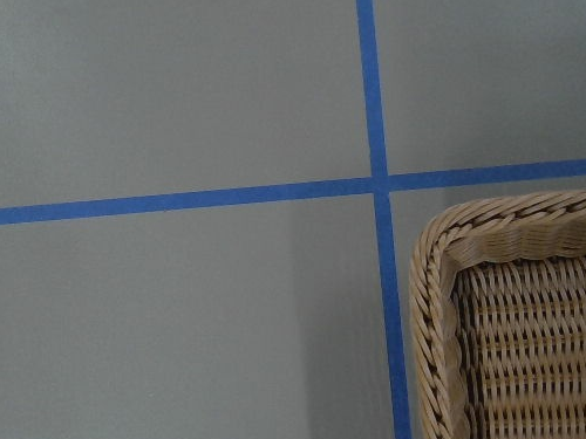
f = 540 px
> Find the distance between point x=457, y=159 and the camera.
I'd say 34.2 centimeters.
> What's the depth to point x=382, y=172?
Depth: 34.0 centimeters.
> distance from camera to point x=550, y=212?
The depth is 26.9 centimeters.
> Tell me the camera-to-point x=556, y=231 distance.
Somewhere near 28.7 centimeters.
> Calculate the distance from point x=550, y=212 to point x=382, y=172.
That's roughly 10.3 centimeters.
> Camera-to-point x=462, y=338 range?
31.6 centimeters.
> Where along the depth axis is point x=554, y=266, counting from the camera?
It's 31.9 centimeters away.
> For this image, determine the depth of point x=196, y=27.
It's 34.4 centimeters away.
